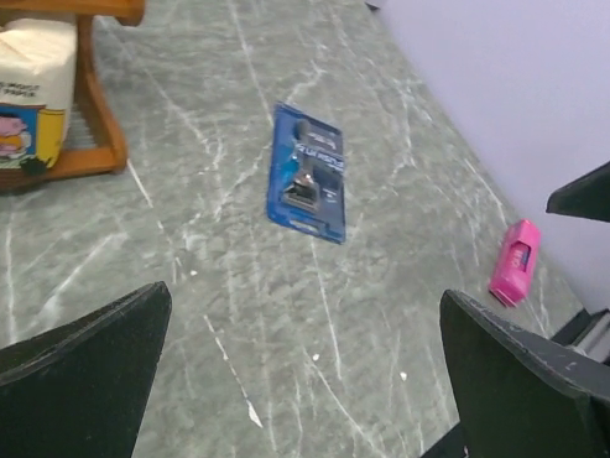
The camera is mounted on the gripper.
1. camera-to-surface at (135,119) minus camera-to-surface at (251,395)? Tell me briefly.
The gap is 10.0cm.
2. How much distance separates the camera from the surface at (510,334)? Tell me briefly.
10.2cm, roughly.
3. Could you figure out which of the surface at (114,208) and the surface at (572,97) is farther away? Tell me briefly.
That's the surface at (572,97).
4. So how far away from us is the surface at (188,368) in this picture? Tell me briefly.
The depth is 40.5cm.
5. Work out how far the surface at (34,177) is from the camera's viewpoint. Tell me briefly.
38.5cm.
6. Judging from the image, how far is the surface at (135,119) from the surface at (114,208)? Tell me briefly.
approx 11.8cm
7. Could you work out the distance between the surface at (251,395) and the surface at (572,97)? Tell me briefly.
Just about 68.5cm.
8. How long would a straight line from the surface at (510,334) to the surface at (34,177) be? Tell me briefly.
About 38.8cm, straight-line.
